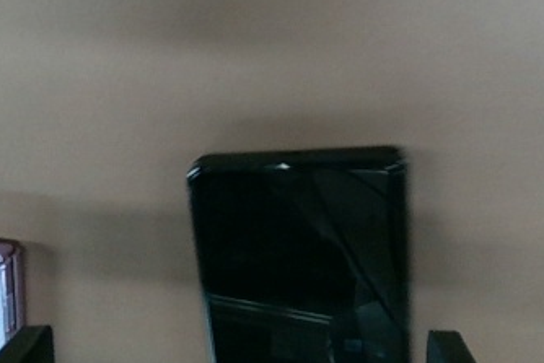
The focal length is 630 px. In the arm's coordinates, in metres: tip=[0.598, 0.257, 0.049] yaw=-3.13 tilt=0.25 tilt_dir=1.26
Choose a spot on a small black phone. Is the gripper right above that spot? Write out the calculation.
Small black phone: at (300, 231)
Spot straight below the gripper: (260, 254)
Error right in the picture ≈ 0.013 m
Error up in the picture ≈ 0.009 m
Picture right, in the arm's axes = (cos(yaw), sin(yaw)) = (cos(-3.13), sin(-3.13)) = (-1.000, -0.012)
Picture up, in the arm's axes = (-sin(yaw), cos(yaw)) = (0.012, -1.000)
Move = error right · picture right + error up · picture up = 0.013 · (-1.000, -0.012) + 0.009 · (0.012, -1.000) = (-0.013, -0.009) m
New position = tip + move = (0.598, 0.257) + (-0.013, -0.009) = (0.585, 0.248) m
Length of the move = √((-0.013)² + (-0.009)²) = 0.016 m
Lined up (within 0.02 m)? 0.016 < 0.02, so yes
